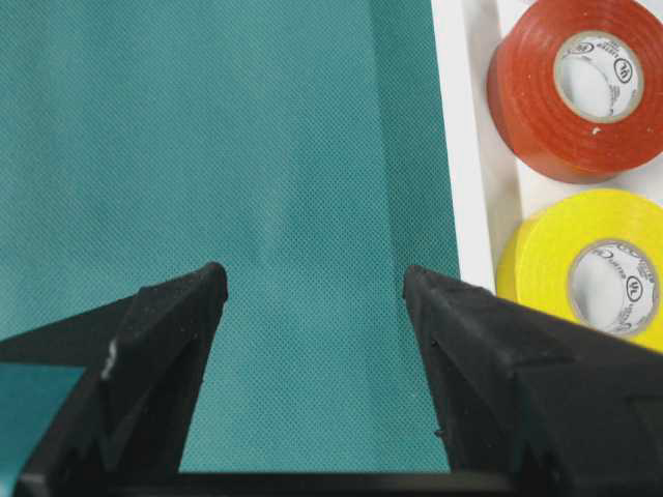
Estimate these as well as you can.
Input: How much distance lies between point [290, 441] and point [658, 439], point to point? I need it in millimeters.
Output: 175
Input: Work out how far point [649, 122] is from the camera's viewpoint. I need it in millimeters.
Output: 254
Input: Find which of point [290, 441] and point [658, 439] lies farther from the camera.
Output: point [290, 441]
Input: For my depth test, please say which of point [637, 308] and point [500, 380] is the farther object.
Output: point [637, 308]
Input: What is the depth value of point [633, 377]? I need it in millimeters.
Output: 85
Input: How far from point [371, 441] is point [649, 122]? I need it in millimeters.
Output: 158
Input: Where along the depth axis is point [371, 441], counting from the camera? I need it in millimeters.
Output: 243
